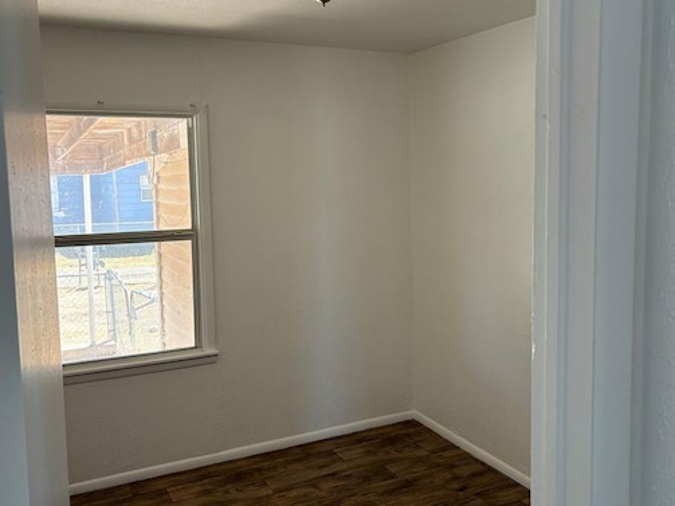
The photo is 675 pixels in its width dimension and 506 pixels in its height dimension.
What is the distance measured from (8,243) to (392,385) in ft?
12.0

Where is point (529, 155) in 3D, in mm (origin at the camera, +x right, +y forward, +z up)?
(932, 3143, 476)

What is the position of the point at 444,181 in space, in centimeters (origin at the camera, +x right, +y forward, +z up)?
(63, 380, 42)

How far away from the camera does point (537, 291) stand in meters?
0.98

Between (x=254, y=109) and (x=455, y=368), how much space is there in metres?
1.90

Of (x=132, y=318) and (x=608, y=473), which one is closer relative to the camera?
(x=608, y=473)

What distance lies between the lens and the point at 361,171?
13.0 feet

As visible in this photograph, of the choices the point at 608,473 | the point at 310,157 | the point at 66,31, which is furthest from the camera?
the point at 310,157

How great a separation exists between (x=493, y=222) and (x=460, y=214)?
28cm

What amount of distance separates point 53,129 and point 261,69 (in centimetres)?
114

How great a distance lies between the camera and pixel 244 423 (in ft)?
12.5

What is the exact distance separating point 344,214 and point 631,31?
122 inches

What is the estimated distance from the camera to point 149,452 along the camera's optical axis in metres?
3.57

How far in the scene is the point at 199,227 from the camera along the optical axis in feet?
11.7

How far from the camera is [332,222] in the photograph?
3902mm

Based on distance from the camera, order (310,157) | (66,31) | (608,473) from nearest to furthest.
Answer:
(608,473) → (66,31) → (310,157)

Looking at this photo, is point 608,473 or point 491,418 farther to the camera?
point 491,418

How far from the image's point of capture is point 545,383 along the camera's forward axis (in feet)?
3.13

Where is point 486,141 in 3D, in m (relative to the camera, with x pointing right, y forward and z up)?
(0.79, 3.44, 0.59)

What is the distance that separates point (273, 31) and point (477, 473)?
102 inches

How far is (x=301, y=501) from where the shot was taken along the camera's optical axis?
329cm

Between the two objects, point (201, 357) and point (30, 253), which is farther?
point (201, 357)

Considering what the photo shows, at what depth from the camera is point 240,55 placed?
11.7 ft
